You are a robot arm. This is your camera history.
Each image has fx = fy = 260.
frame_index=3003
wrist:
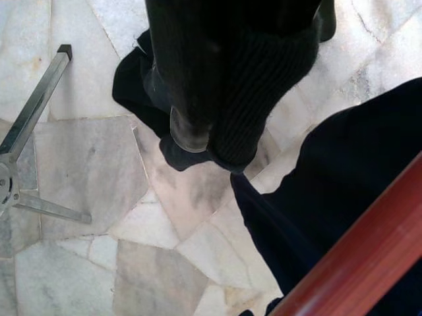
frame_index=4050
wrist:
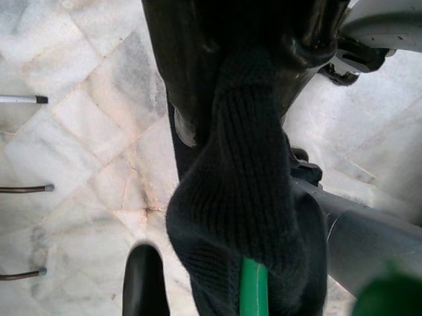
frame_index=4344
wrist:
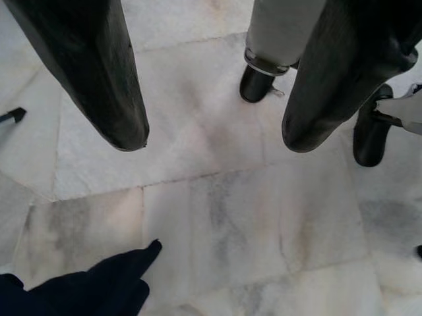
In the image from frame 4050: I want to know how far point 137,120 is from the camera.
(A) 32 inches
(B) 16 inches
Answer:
(A) 32 inches
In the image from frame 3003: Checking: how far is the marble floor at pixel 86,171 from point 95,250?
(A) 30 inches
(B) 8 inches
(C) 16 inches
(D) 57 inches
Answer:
(B) 8 inches
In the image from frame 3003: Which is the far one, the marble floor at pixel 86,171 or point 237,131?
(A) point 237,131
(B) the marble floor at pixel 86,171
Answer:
(B) the marble floor at pixel 86,171
